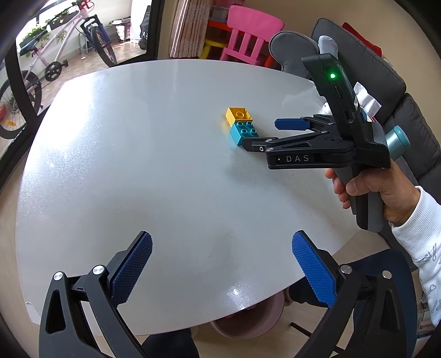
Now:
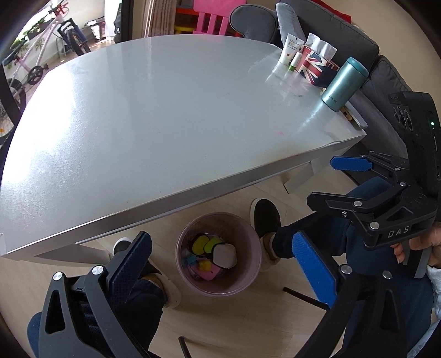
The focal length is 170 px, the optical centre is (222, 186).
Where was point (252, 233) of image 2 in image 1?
hidden
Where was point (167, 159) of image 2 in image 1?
[244, 273]
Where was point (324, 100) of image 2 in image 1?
hidden
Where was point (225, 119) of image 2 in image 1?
[292, 217]
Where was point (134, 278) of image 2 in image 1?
on the gripper
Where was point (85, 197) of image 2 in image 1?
[157, 310]
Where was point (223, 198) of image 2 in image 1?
hidden
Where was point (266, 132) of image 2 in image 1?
[323, 227]
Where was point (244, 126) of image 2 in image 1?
[307, 225]
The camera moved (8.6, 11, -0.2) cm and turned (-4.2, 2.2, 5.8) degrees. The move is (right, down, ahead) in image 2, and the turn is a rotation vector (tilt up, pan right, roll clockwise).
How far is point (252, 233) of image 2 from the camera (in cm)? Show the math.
Same point in image 1: hidden, so can't triangulate
Depth ≈ 42.5 cm
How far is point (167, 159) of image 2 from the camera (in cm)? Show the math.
Same point in image 1: (244, 273)
Lens distortion: too large to triangulate
Depth ≈ 17.7 cm
